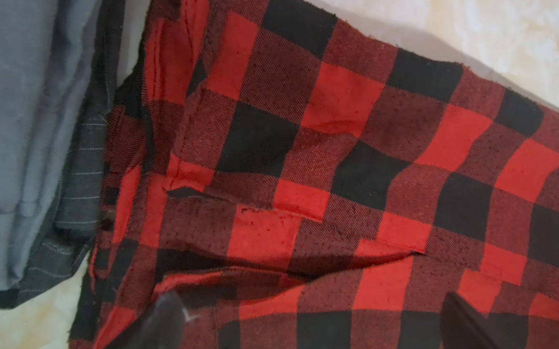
**Relative to the camera, is the point at [528, 169] farther off than the point at [358, 37]? Answer yes or no.**
Yes.

**closer one? the point at [286, 184] / the point at [395, 302]**
The point at [286, 184].

**Measure the point at [476, 5] to the point at [358, 37], straight line.**
4 inches.

**How far from the camera would you say the point at [316, 237] is?**
7 inches.

**Tell me the distance from the viewpoint to the point at [476, 5].**
6 inches.

**If I'm looking through this camera, how far away is the point at [366, 190]?**
7 inches.

**distance from the point at [286, 184] to the point at [366, 190]?**
2 inches.

